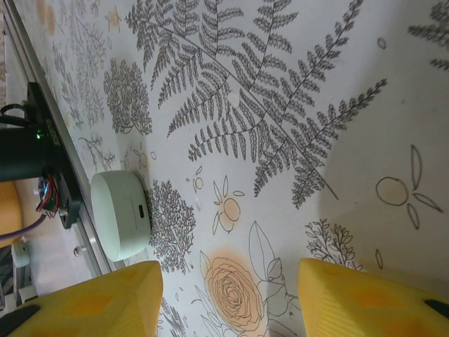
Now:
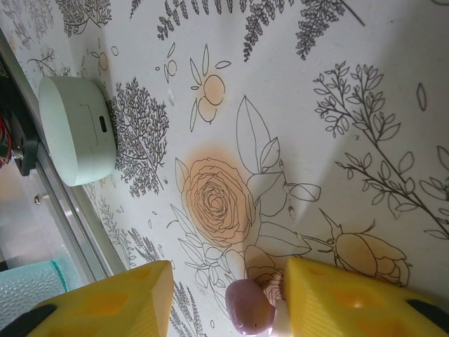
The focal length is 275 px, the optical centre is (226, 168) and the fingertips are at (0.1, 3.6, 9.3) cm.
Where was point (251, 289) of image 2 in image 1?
out of view
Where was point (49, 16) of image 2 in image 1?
[101, 113]
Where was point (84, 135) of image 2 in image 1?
[126, 223]
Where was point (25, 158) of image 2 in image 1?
[69, 215]
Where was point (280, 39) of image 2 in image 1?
[281, 190]
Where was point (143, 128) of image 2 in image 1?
[174, 220]
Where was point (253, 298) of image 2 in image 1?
out of view
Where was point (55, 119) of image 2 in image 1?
[104, 210]
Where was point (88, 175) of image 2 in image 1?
[128, 253]
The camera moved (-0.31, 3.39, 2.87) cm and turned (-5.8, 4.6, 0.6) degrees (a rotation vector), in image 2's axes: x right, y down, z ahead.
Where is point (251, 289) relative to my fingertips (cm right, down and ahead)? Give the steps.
Match in image 1: out of view, so can't triangulate
Estimated depth ≈ 9.8 cm
Right of the camera = (x - centre x) × depth / focal length = (251 - 226) × 9.8 / 275 = 0.9 cm
Down from the camera = (y - centre y) × depth / focal length = (289 - 168) × 9.8 / 275 = 4.3 cm
From the fingertips = (right, down, depth) - fingertips = (0.9, 4.3, 9.8) - (0.1, 3.6, 9.3) = (0.8, 0.7, 0.5) cm
Would closing now pinch that exact spot? yes
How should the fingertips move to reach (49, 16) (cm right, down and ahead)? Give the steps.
Match in image 1: (101, 113)
Lens distortion: small
Without the rotation = (101, 113) rotated by (5.8, -4.6, -0.6) degrees = (69, 82)
Shift in y = 82 - 16 = 66 px
Pixels from centre = 82 - 168 = -86 px
Depth = (focal length × move down - pixels from centre × move ahead) / shift = (275 × 3.39 - (-86) × 2.87) / 66 = (932.25 - (-246.82)) / 66 = 1179.07 / 66 = 17.9 cm
Right of the camera ≈ -11.7 cm
Down from the camera ≈ -10.0 cm
From the fingertips = (right, down, depth) - fingertips = (-11.7, -10.0, 17.9) - (0.1, 3.6, 9.3) = (-11.8, -13.6, 8.6) cm
Would closing now pinch that exact spot? no
